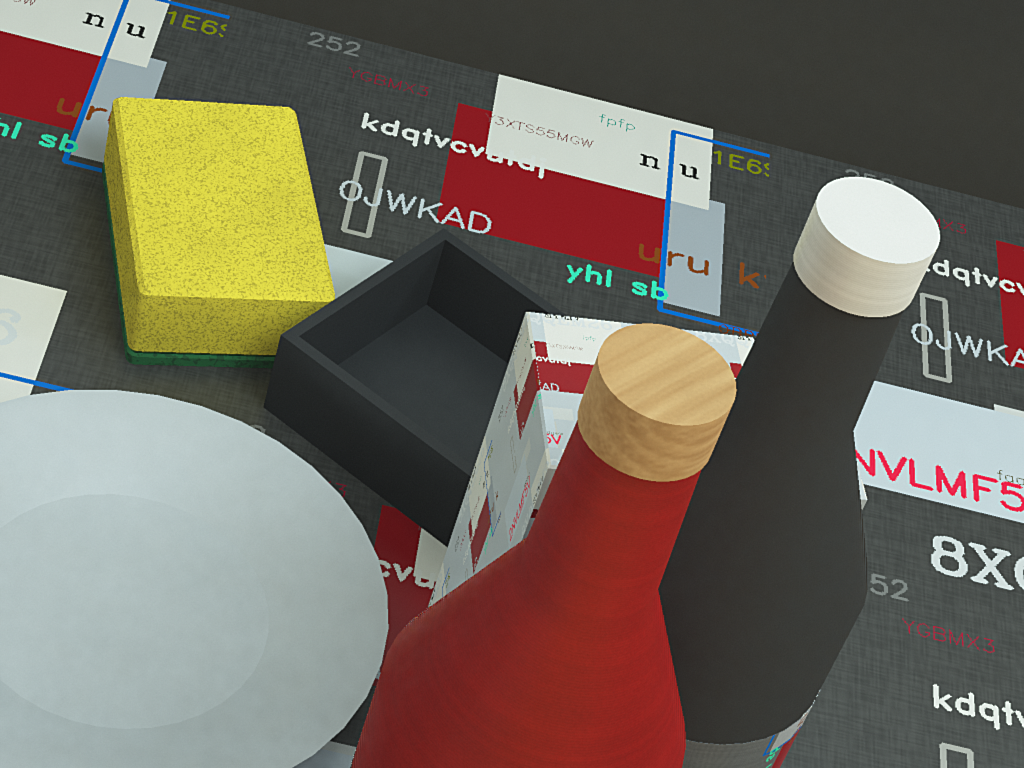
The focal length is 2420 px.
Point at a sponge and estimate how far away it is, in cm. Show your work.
Pixel: (211, 231)
Opposite edges: (111, 243), (317, 217)
Span in the image = √((317 - 111)² + (243 - 217)²) = 208 px
Real span ≈ 7.9 cm
Distance from the camera = focal length × real span / span in the image = 2420 × 7.9 / 208 = 91.9 cm
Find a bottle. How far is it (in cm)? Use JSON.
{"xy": [790, 485], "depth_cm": 59.5}
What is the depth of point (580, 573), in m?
0.527
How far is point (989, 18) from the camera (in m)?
1.156
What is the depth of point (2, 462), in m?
0.832
